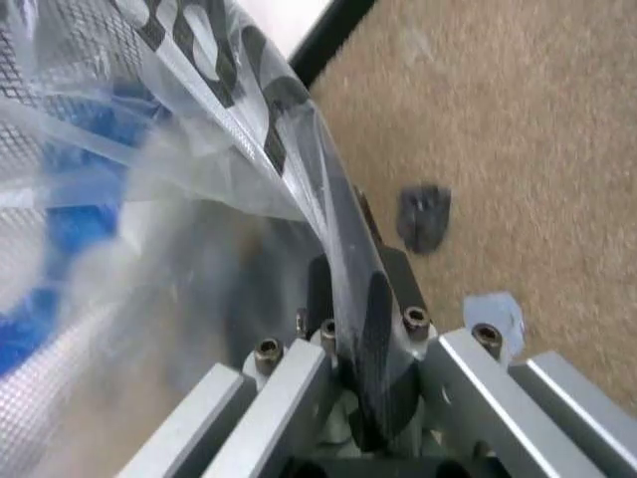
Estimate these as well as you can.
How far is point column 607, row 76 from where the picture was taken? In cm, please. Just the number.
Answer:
29.6
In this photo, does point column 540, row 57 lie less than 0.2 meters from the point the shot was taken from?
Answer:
no
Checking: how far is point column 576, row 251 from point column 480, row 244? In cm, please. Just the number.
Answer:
8.0
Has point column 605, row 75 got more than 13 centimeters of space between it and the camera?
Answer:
yes
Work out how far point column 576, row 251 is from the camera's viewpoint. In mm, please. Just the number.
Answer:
292
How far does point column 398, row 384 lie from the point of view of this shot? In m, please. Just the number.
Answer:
0.087
